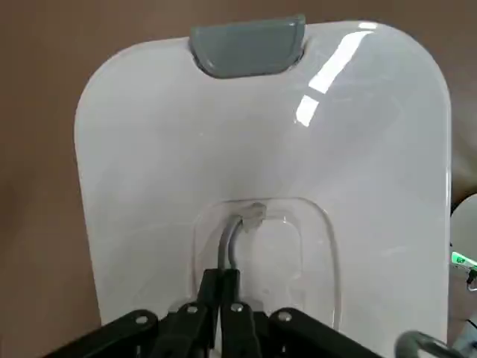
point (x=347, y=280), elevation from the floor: 32 centimetres.
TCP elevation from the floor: 32 centimetres.
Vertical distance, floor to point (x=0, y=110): 0 centimetres.
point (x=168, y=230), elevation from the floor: 28 centimetres.
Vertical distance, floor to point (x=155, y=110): 27 centimetres.
